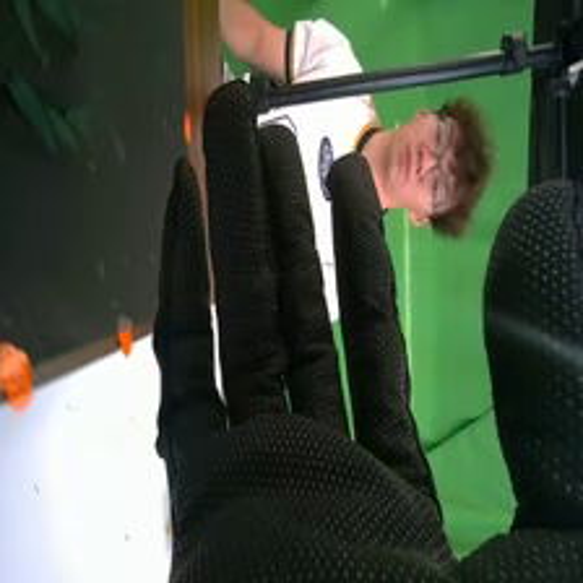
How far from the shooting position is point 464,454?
1.186 meters

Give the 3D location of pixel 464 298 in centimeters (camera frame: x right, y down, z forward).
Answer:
(67.9, 1.9, 116.7)

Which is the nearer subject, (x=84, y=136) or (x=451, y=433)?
(x=84, y=136)

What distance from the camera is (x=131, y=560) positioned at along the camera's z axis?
22.9cm

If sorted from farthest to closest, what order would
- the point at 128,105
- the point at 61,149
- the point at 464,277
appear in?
the point at 464,277 > the point at 128,105 > the point at 61,149

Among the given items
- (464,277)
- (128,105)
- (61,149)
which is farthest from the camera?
(464,277)

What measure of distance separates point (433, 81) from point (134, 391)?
45.7 centimetres

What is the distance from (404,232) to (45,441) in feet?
3.994

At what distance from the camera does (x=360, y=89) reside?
18.03 inches

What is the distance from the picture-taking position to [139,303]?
0.244m

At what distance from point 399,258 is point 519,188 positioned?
487mm

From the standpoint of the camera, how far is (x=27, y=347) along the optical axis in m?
0.155

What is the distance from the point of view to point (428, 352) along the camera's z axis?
1182 millimetres

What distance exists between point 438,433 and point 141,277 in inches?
48.23

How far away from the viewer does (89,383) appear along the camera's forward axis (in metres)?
0.194

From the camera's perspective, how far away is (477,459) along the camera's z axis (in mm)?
1181

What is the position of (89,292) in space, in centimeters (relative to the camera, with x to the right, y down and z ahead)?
(-13.7, 0.1, 19.5)

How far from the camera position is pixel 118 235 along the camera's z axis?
221 mm

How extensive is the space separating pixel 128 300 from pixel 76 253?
0.049 metres

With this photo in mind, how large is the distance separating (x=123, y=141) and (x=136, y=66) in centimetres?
4.7

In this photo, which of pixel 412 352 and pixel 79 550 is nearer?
pixel 79 550

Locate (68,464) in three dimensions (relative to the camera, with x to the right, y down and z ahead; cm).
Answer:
(-13.8, 6.0, 17.8)

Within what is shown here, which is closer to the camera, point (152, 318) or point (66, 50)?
point (66, 50)
